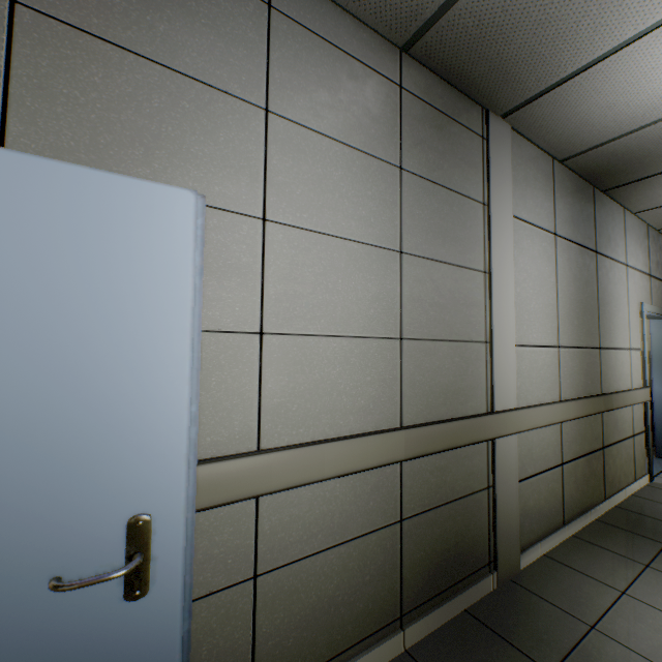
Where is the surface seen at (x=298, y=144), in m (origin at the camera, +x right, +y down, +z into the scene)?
(-0.15, -0.86, 1.53)

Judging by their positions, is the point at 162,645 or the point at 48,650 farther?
the point at 162,645

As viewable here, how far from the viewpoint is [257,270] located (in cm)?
139

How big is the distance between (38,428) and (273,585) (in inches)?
42.8

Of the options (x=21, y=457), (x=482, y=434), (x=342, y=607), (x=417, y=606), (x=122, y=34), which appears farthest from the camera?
(x=482, y=434)

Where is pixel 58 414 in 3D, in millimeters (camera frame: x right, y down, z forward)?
(-710, 217, 862)

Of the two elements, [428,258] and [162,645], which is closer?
[162,645]

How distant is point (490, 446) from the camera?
2.26 meters

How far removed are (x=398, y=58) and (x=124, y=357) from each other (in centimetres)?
216

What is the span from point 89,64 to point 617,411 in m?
4.95

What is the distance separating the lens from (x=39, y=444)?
33.1 inches

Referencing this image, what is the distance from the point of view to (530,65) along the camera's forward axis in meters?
2.01

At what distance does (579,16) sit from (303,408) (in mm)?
2435

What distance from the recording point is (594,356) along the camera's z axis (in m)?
3.31

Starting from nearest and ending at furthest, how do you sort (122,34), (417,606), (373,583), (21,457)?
(21,457) → (122,34) → (373,583) → (417,606)

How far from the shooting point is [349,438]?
156cm

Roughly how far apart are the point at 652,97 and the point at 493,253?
147 centimetres

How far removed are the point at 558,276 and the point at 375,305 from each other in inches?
85.9

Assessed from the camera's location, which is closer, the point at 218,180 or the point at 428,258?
the point at 218,180

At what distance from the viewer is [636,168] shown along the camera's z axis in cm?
311

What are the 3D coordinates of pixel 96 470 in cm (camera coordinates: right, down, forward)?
(-63, 38, 90)

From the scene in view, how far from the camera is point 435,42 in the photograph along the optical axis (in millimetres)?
1868

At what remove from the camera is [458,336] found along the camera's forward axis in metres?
2.12
